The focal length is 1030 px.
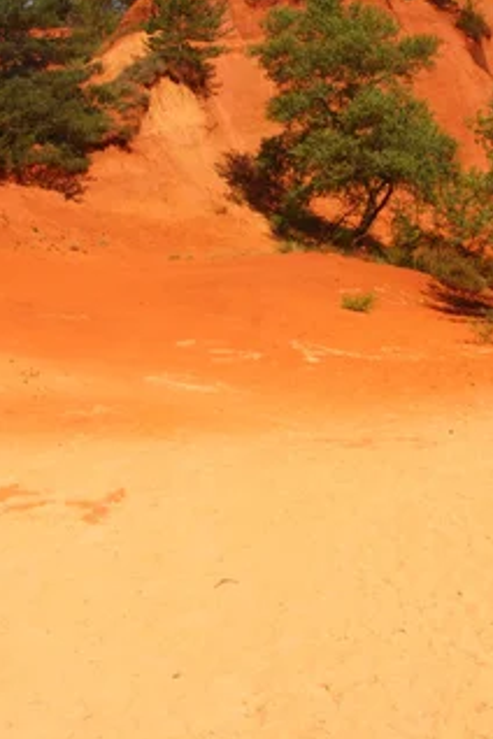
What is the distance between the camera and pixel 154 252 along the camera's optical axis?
924 inches

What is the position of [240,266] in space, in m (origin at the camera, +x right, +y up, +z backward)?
(-0.11, 2.05, -20.14)

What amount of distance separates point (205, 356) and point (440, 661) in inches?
331

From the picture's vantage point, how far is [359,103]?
23832 millimetres

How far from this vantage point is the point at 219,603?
5.65 m

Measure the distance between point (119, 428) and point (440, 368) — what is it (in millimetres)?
4921

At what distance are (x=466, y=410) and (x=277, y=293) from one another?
6979mm

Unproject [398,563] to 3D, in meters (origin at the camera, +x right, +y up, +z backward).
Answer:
(0.90, -1.14, -6.13)

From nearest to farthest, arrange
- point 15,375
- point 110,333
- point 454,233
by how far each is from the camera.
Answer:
point 15,375, point 110,333, point 454,233

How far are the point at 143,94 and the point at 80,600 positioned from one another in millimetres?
23685

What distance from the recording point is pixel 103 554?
625 cm

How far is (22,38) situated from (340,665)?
75.9 feet

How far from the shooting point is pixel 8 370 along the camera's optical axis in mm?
11185

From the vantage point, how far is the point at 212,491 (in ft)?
24.0

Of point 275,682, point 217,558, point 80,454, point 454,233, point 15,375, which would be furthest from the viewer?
point 454,233

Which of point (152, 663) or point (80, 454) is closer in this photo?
point (152, 663)

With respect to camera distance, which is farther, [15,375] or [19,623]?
[15,375]

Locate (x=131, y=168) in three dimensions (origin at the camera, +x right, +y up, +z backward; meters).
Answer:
(-3.00, 5.24, -26.53)

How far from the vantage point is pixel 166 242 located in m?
24.3

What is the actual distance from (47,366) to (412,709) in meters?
7.89

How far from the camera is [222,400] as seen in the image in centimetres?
1080

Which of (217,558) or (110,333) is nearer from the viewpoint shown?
(217,558)

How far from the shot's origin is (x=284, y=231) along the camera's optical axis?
1028 inches
